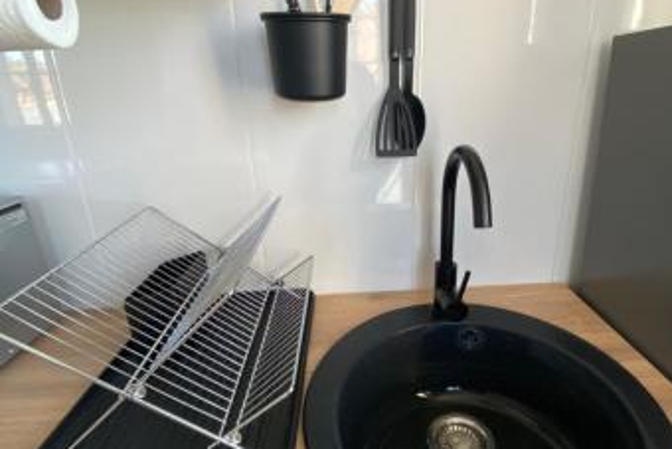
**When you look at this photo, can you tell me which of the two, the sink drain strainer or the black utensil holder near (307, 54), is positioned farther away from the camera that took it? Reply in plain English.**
The sink drain strainer lies farther out.

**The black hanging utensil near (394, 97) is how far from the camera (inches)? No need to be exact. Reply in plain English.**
Depth: 30 inches.

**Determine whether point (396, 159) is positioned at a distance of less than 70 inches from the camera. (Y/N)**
Y

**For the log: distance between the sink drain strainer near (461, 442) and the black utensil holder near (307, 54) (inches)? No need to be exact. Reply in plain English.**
Roughly 21 inches.

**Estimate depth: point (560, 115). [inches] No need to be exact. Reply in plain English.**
32 inches or so.

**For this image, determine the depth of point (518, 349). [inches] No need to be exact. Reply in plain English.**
About 30 inches.

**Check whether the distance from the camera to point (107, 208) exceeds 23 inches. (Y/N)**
Y

